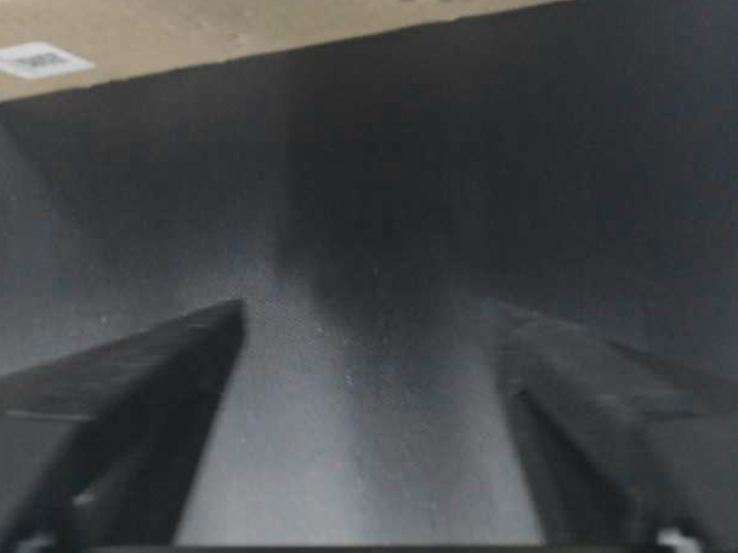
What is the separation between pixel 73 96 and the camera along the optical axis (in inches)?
8.73

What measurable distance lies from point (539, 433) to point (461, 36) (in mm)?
121

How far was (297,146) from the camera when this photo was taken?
0.707ft

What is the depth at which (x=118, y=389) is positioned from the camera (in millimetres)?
100

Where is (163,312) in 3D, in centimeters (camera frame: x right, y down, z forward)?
(-5.8, 1.0, 22.2)

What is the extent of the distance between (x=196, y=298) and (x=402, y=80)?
0.08 m

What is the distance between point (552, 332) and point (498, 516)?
4.15 inches

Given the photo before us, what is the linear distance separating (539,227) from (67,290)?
0.13 meters

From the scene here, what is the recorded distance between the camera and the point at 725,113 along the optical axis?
203 mm

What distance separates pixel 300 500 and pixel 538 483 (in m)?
0.11

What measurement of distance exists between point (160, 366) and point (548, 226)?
0.412ft

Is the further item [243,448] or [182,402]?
[243,448]

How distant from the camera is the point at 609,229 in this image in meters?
0.21

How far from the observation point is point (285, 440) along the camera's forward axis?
220 millimetres

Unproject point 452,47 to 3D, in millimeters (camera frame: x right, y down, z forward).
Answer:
(22, -61, 210)

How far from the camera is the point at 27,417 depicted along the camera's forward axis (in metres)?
0.09

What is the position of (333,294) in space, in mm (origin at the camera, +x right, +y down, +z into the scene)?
(-10, 5, 216)

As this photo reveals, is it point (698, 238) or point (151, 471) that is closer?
point (151, 471)

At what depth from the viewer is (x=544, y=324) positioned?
130 millimetres

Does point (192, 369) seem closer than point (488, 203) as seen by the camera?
Yes

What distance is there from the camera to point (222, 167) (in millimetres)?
218
